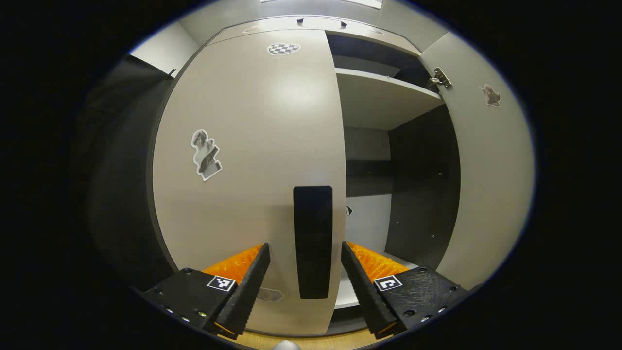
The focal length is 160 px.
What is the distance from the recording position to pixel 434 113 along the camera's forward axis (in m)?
0.225

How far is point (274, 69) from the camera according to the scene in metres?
0.150

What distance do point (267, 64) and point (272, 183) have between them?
0.178 meters

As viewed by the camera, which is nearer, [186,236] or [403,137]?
[186,236]

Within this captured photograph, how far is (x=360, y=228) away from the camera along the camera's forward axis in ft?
1.451

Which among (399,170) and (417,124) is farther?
(399,170)

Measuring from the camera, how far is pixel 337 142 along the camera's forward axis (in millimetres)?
155

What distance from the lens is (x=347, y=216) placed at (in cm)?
43.8

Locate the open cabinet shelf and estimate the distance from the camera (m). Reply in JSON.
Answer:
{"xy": [384, 95], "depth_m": 0.219}

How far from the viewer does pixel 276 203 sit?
0.490 ft

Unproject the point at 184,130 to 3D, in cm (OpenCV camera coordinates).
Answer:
(-15.4, -6.6, 13.7)

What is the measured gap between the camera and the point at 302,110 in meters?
0.152

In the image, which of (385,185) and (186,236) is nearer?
(186,236)

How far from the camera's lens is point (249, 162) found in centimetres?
14.7

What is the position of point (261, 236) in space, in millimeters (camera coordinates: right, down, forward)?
(-51, 71, 148)

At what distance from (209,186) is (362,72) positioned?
0.265m

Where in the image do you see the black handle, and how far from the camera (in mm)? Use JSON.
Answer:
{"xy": [313, 241], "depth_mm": 117}

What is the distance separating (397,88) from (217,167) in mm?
294

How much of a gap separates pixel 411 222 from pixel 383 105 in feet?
1.089
